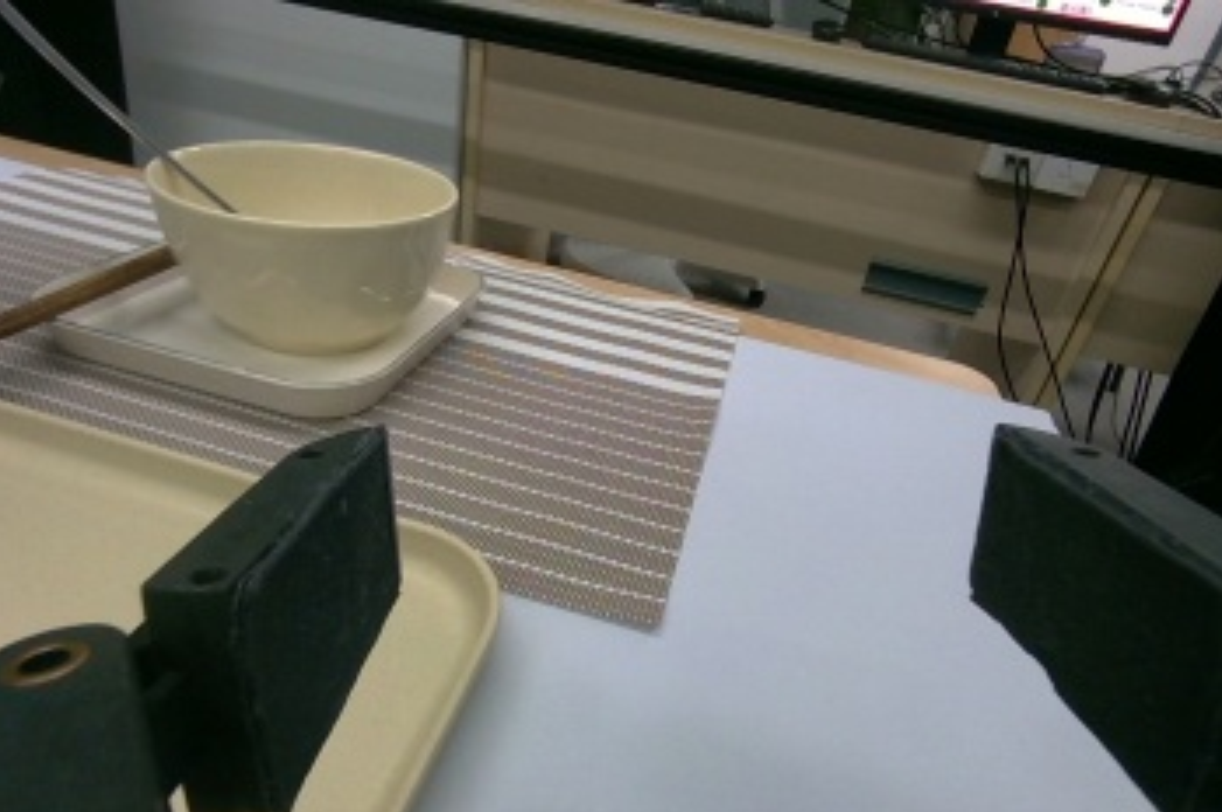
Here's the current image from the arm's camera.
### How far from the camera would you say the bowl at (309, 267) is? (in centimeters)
Depth: 27.9 centimeters.

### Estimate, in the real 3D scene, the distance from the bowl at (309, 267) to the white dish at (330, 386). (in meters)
Around 0.045 meters.

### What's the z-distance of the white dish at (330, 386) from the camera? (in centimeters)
Around 27.8 centimeters.

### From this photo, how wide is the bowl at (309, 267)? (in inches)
4.0 inches, roughly.

